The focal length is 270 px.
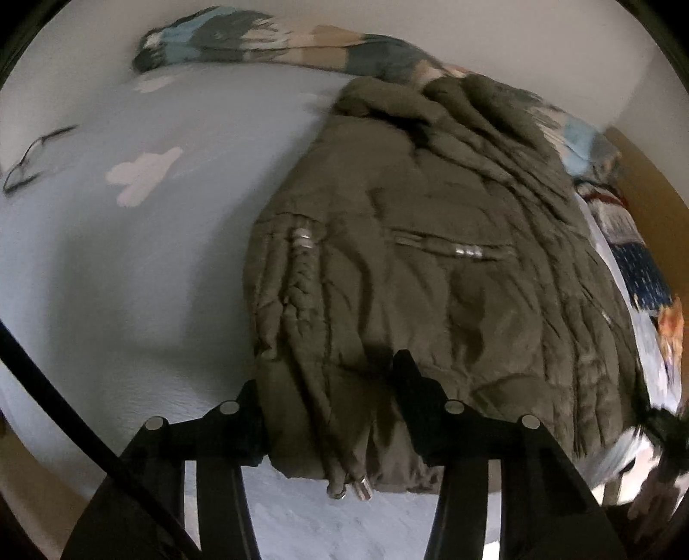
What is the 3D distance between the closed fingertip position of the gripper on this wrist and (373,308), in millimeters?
29

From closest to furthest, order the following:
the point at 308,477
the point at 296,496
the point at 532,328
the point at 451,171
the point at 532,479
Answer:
the point at 532,479 → the point at 308,477 → the point at 296,496 → the point at 532,328 → the point at 451,171

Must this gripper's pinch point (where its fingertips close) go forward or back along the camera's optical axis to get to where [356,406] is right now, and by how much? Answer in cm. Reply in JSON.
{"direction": "back", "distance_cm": 2.7}

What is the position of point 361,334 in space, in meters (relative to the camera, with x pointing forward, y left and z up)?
(0.125, -0.009, -0.022)

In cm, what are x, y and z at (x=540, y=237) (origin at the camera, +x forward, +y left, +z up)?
(24.6, -23.4, 6.0)

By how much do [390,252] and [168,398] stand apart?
6.33 inches

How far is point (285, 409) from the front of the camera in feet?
0.308

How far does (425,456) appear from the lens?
0.064m

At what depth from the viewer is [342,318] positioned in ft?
0.415

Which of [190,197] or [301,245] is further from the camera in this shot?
[190,197]

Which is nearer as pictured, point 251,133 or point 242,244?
point 242,244

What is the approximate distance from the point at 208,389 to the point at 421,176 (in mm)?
237

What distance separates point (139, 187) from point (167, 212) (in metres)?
0.060

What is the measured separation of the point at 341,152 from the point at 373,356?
0.571 ft

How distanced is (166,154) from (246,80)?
0.306 m

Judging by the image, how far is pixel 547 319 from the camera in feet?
0.582

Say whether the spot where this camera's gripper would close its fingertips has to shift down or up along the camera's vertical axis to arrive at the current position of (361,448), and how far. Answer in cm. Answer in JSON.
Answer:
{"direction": "down", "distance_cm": 3.0}

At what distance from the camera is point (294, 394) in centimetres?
10.0

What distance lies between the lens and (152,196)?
184 millimetres

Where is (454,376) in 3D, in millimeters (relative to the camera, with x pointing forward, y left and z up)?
(134, -63, -50)

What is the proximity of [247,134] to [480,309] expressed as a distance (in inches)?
11.83

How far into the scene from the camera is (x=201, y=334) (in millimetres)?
141

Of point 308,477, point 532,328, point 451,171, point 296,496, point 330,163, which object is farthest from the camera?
point 451,171

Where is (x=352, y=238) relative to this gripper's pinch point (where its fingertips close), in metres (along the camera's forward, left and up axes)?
(0.025, -0.006, 0.064)

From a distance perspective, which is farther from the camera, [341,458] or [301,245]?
[301,245]

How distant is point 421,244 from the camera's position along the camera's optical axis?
0.175m

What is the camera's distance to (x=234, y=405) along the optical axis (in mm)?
77
